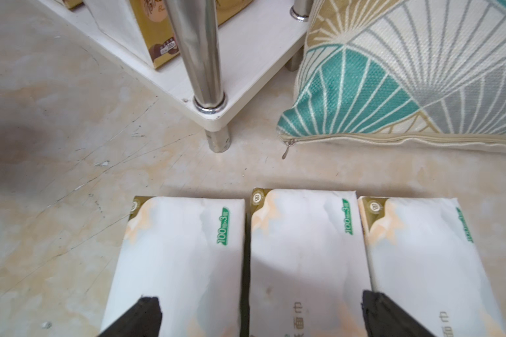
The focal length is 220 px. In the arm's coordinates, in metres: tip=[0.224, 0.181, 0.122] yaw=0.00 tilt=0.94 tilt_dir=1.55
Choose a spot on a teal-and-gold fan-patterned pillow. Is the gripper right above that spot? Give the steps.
Teal-and-gold fan-patterned pillow: at (434, 68)
Spot straight below the gripper: (259, 311)
Error right in the picture ≈ 0.111 m
Error up in the picture ≈ 0.133 m
Picture right, in the arm's axes = (cos(yaw), sin(yaw)) = (cos(0.00), sin(0.00)) = (1.000, 0.000)
Picture up, in the arm's axes = (-sin(yaw), cos(yaw)) = (0.000, 1.000)
Move = error right * picture right + error up * picture up = 0.111 * (1.000, 0.000) + 0.133 * (0.000, 1.000) = (0.111, 0.133) m
New position = tip + move = (0.224, 0.181) + (0.111, 0.133) = (0.335, 0.314) m
Distance to move = sqrt(0.111^2 + 0.133^2) = 0.173 m
Lined up (within 0.02 m)? 0.173 >= 0.02, so no
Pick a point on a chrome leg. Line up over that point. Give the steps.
Chrome leg: at (219, 139)
Spot straight below the gripper: (259, 311)
Error right in the picture ≈ -0.044 m
Error up in the picture ≈ 0.150 m
Picture right, in the arm's axes = (cos(yaw), sin(yaw)) = (cos(0.00), sin(0.00)) = (1.000, 0.000)
Picture up, in the arm's axes = (-sin(yaw), cos(yaw)) = (0.000, 1.000)
Move = error right * picture right + error up * picture up = -0.044 * (1.000, 0.000) + 0.150 * (0.000, 1.000) = (-0.044, 0.150) m
New position = tip + move = (0.224, 0.181) + (-0.044, 0.150) = (0.180, 0.331) m
Distance to move = sqrt((-0.044)^2 + 0.150^2) = 0.156 m
Lined up before moving (within 0.02 m)? 0.156 >= 0.02, so no
